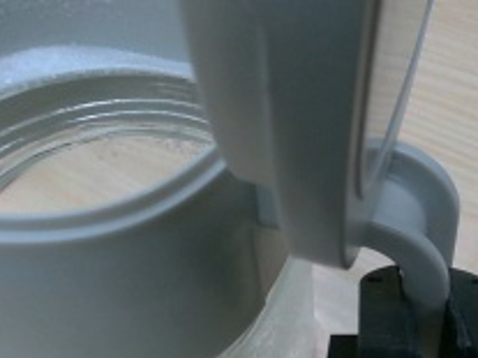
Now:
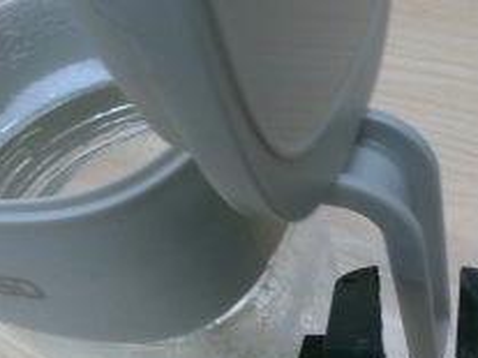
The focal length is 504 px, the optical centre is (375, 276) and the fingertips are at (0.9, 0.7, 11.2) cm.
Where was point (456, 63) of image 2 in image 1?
out of view
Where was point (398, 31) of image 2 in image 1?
[430, 35]
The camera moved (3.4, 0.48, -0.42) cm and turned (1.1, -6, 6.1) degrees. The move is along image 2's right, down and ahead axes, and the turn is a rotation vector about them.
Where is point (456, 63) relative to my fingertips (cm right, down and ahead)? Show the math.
Same point in image 1: out of view, so can't triangulate
Depth ≈ 27.6 cm
Right of the camera = (x − centre x) × depth ÷ focal length = (456 − 375) × 27.6 ÷ 504 = 4.4 cm
Down from the camera = (y − centre y) × depth ÷ focal length = (63 − 276) × 27.6 ÷ 504 = -11.7 cm
Offset = (right, down, depth) − fingertips = (4.4, -11.7, 27.6) − (0.9, 0.7, 11.2) = (3.5, -12.4, 16.4) cm
Between the fingers? no
